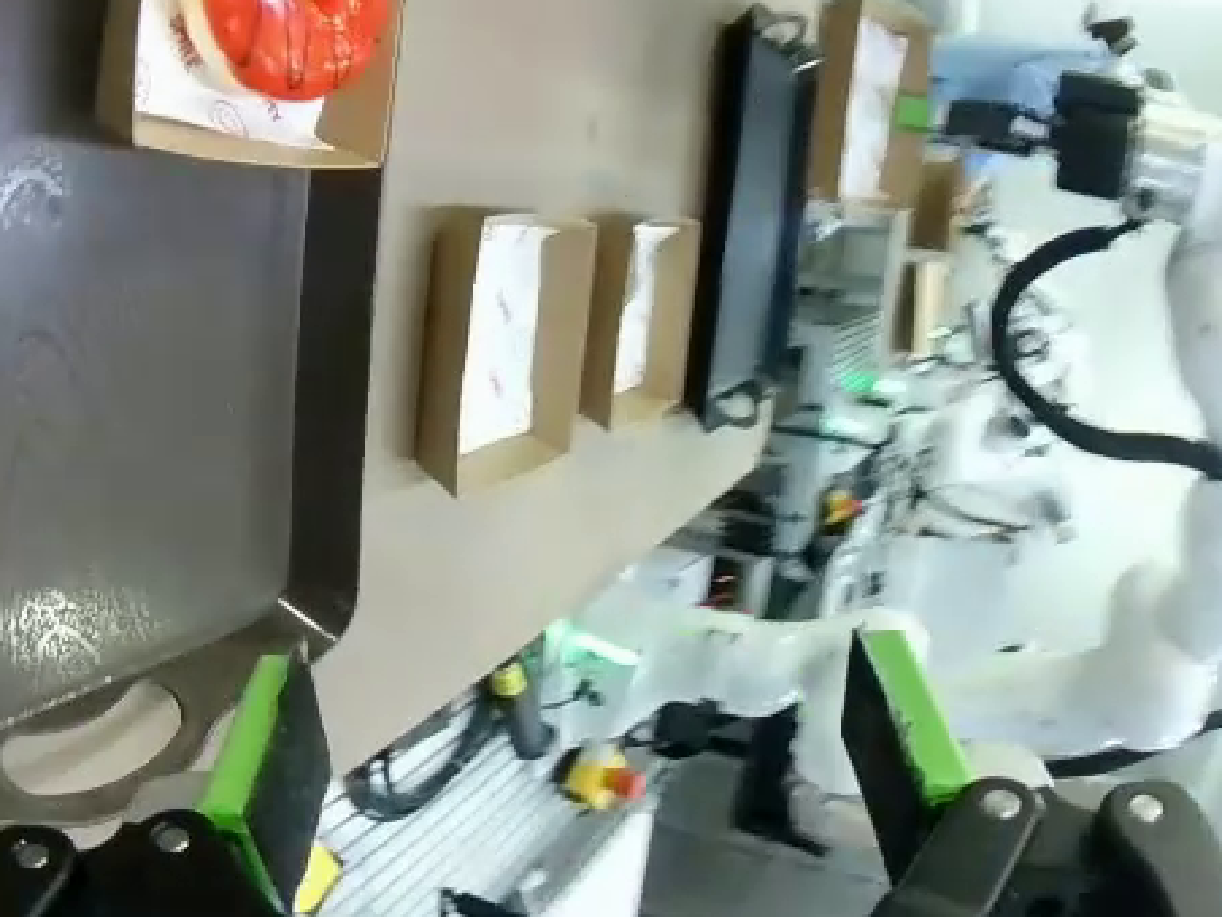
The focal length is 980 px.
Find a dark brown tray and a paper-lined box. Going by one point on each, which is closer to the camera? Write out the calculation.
Dark brown tray: at (63, 361), depth ≈ 29.4 cm
Paper-lined box: at (512, 274), depth ≈ 57.1 cm
Depths: 29.4 < 57.1
Closer: dark brown tray
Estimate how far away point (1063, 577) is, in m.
3.384
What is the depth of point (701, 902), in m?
3.839
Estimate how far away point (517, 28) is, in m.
0.538
